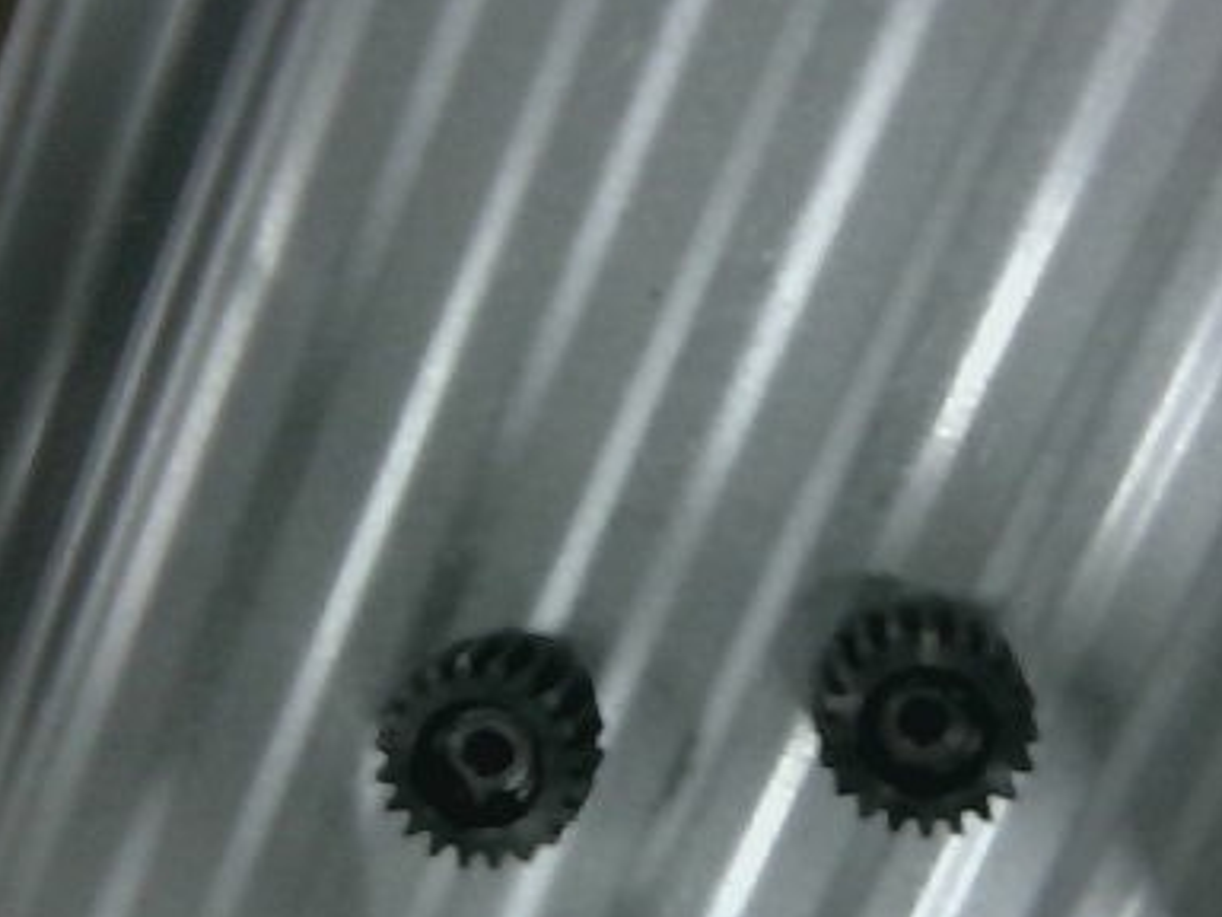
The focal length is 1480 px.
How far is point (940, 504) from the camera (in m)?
0.152
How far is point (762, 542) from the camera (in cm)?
15.3
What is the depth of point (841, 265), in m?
0.149
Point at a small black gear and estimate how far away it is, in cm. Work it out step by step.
Location: (488, 743)
Endpoints: (490, 635), (490, 864)
Span in pixels = 864 - 635 = 229 px
Real span ≈ 2.3 cm
Depth = focal length · real span / span in pixels = 1480 · 2.3 / 229 = 14.9 cm
